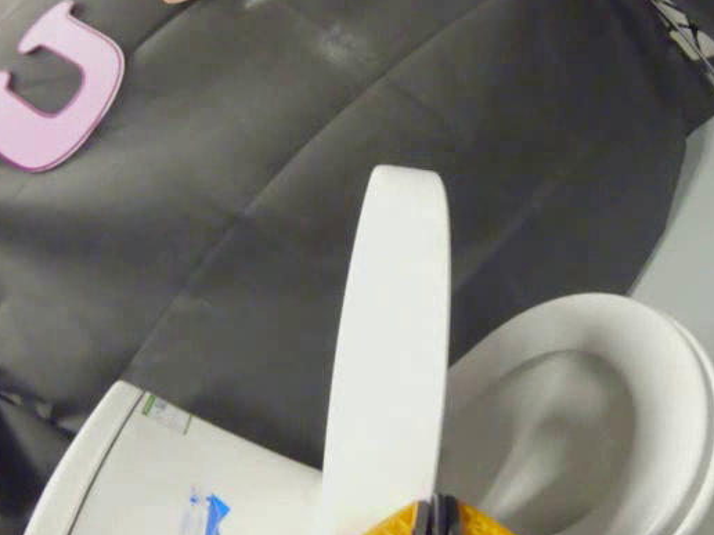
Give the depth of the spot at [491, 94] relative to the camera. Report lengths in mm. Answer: 668 millimetres
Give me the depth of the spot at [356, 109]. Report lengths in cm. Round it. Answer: 65 centimetres
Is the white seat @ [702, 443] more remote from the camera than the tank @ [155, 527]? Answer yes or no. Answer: No
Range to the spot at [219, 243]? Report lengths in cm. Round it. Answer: 66 centimetres
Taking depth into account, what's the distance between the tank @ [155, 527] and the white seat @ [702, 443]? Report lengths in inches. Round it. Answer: 17 inches
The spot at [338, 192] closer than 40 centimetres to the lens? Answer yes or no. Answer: No
